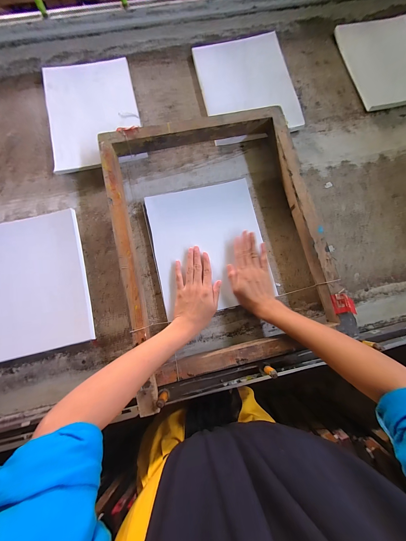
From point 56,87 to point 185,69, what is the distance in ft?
1.013

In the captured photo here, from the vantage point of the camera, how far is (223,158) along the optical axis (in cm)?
49.6

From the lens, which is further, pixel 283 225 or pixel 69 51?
pixel 69 51

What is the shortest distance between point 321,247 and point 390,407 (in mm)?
260

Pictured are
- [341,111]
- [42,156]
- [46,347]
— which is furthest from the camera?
[341,111]

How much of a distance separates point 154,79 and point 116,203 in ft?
1.209

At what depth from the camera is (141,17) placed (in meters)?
0.533

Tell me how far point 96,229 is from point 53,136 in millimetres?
237

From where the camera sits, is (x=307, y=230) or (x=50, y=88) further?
(x=50, y=88)

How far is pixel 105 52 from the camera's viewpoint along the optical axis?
20.84 inches

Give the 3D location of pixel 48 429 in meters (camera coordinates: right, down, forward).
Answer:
(-0.159, 0.164, 0.209)

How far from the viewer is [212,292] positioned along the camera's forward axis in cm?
39.9

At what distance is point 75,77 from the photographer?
0.491 m

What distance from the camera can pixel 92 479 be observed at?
0.181 m

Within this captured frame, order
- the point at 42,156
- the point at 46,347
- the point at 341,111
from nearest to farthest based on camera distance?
the point at 46,347, the point at 42,156, the point at 341,111

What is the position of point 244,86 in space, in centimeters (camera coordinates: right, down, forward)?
(10.0, -45.0, 51.3)

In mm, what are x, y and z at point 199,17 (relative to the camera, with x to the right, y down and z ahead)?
(-9, -668, 556)

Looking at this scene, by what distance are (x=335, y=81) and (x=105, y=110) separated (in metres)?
0.583

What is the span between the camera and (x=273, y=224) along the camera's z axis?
46.6 cm

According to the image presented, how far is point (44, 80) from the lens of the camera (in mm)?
485

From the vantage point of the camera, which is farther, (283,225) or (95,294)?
(283,225)

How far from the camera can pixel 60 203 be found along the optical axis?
45.3cm

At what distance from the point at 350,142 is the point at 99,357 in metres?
0.746
